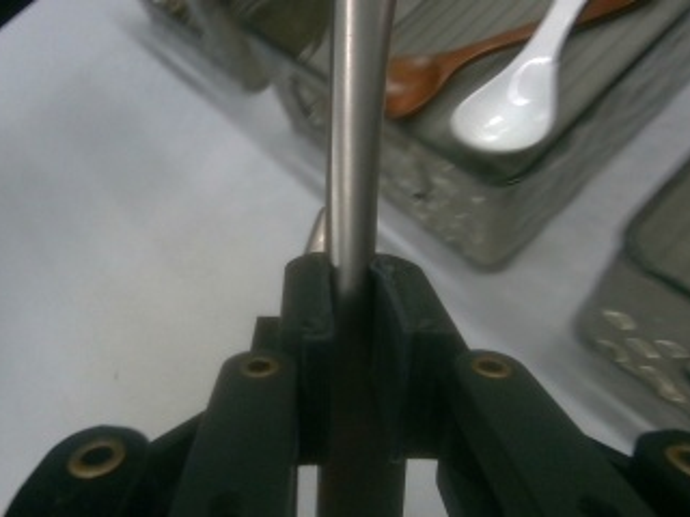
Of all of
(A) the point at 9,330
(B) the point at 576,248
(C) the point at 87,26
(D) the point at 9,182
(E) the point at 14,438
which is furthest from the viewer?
(C) the point at 87,26

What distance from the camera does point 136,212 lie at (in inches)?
11.01

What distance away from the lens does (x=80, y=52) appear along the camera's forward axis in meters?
0.361

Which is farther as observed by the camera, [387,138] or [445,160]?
[387,138]

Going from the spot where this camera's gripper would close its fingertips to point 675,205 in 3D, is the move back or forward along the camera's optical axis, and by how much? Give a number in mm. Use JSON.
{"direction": "forward", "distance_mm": 27}

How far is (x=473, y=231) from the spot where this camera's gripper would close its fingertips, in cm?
9.3

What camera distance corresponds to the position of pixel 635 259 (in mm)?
133

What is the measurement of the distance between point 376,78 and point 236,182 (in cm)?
19.6

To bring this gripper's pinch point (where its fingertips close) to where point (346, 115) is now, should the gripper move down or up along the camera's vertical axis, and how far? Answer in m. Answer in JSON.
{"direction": "up", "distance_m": 0.033}

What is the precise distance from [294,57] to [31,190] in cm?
23.2

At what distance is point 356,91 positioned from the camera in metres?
0.087

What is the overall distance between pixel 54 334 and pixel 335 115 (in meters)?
0.245

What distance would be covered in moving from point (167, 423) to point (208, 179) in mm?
140

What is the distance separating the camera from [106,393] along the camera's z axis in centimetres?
23.3

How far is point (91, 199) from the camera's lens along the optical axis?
0.961 feet

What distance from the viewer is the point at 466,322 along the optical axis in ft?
0.690

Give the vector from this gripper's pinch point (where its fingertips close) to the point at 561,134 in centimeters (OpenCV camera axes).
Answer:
(6.8, -4.6, 4.0)

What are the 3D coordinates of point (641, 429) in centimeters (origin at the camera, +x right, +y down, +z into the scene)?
(10.9, 6.3, 18.1)

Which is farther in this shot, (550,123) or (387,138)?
(550,123)

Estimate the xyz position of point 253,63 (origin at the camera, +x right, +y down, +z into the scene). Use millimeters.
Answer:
(-56, -119, 281)

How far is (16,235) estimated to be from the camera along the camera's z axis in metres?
0.295

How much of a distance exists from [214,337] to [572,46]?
0.793 feet

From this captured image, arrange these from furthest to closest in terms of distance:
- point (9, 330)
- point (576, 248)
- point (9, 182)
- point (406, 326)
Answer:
point (9, 182)
point (9, 330)
point (576, 248)
point (406, 326)

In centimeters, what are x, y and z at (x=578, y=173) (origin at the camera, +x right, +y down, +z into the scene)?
(9.4, -3.5, 19.8)

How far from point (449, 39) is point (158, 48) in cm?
21.2

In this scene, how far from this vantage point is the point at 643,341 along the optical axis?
16.0cm

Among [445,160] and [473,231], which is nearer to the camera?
[445,160]
